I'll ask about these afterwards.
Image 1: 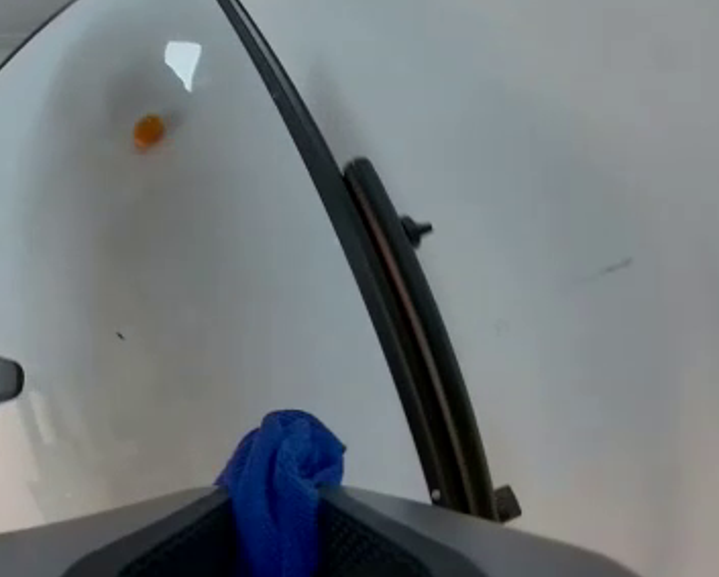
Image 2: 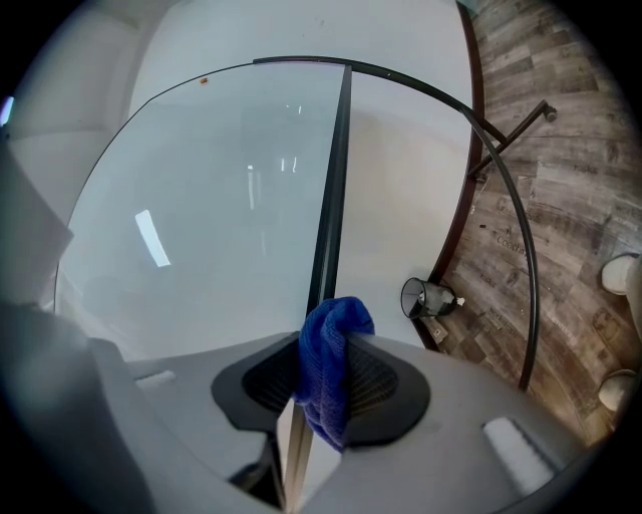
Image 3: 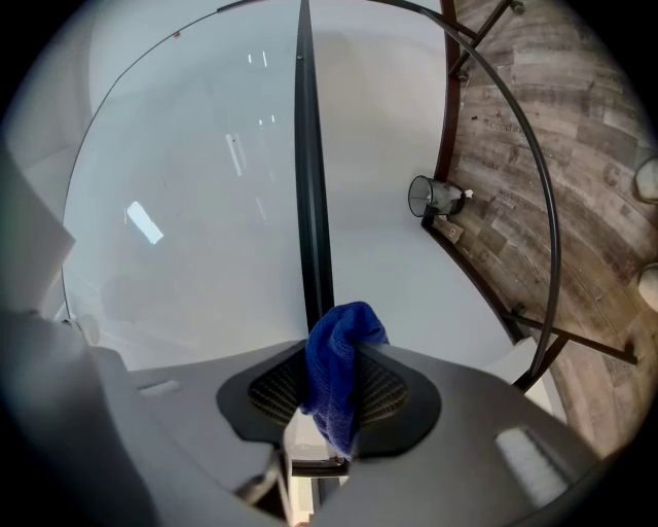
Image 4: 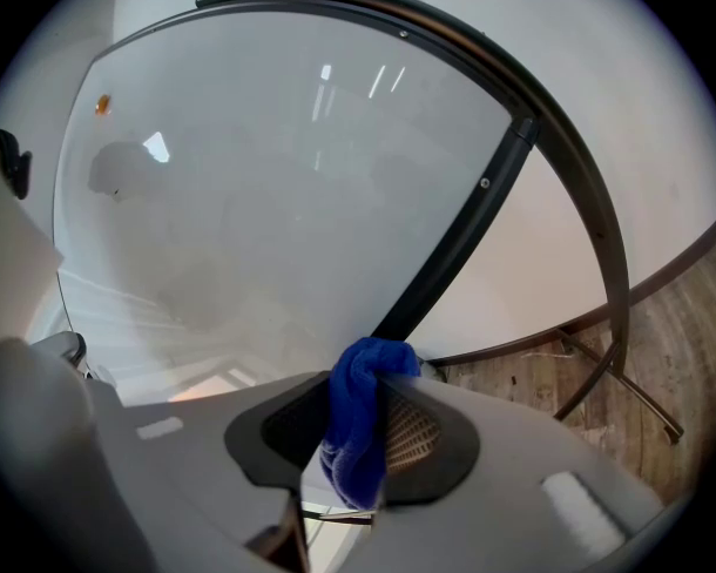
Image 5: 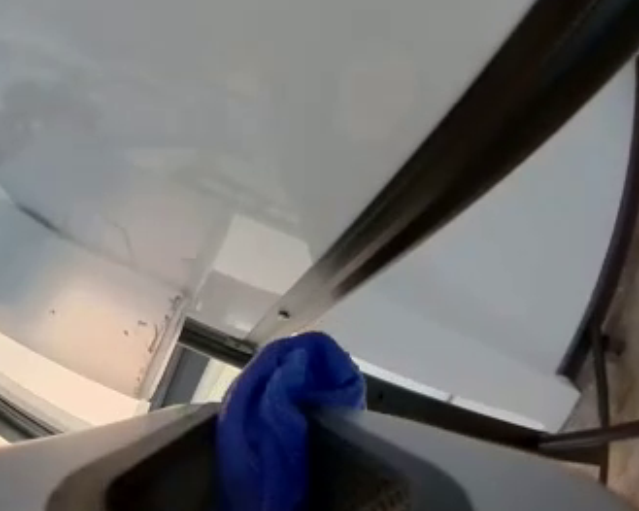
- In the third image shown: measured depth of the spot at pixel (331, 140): 64.7 cm
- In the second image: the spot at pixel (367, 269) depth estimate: 82.6 cm
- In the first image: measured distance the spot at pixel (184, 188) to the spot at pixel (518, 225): 26.1 cm
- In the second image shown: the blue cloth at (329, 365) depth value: 8.7 cm
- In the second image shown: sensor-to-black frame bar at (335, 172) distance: 14.7 cm
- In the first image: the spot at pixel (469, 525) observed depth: 6.9 cm
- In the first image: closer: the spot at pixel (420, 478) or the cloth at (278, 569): The cloth at (278, 569)
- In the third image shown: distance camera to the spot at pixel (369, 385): 7.8 cm
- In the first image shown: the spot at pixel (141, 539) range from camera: 4.5 cm
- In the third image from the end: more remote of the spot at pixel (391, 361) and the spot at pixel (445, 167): The spot at pixel (445, 167)
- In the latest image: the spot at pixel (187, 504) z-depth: 7.1 cm
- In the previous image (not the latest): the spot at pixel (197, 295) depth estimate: 10.5 cm
